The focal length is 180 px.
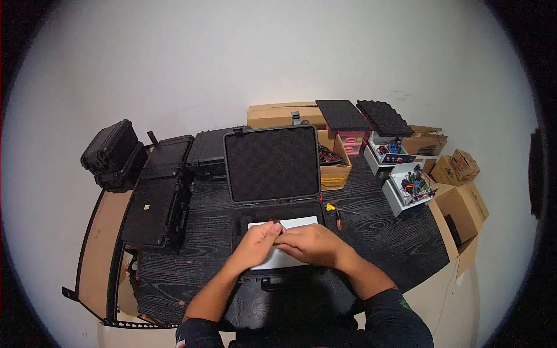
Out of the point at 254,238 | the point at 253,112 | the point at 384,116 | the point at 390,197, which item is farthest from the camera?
the point at 253,112

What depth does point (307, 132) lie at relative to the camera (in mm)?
505

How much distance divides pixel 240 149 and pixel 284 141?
0.429ft

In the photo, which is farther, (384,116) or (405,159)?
(384,116)

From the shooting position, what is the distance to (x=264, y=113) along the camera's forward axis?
1.020 meters

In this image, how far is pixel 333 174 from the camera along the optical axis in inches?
22.85

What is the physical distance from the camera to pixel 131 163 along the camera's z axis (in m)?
0.594

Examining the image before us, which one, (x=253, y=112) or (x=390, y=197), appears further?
(x=253, y=112)

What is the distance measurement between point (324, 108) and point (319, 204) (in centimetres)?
45.9

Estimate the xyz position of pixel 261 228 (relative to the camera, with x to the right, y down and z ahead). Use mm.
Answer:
(-20, 112, 354)

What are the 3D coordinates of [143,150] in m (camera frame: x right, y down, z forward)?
(-0.601, -0.108, 0.677)

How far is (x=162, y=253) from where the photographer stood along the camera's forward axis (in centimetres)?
49.8

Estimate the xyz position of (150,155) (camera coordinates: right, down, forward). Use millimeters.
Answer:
(-577, -89, 703)

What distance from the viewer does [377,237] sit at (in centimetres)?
51.0

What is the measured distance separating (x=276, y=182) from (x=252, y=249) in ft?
0.770

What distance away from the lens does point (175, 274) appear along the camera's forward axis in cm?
47.3

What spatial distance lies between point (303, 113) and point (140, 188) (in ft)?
3.205

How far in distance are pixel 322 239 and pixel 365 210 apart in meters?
0.387

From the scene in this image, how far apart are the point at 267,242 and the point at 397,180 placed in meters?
0.549

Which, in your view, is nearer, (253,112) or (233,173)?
(233,173)

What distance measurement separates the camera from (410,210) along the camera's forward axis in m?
0.538

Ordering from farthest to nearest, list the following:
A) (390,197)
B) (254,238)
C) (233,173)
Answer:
(390,197) → (233,173) → (254,238)

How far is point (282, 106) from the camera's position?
1.077 meters
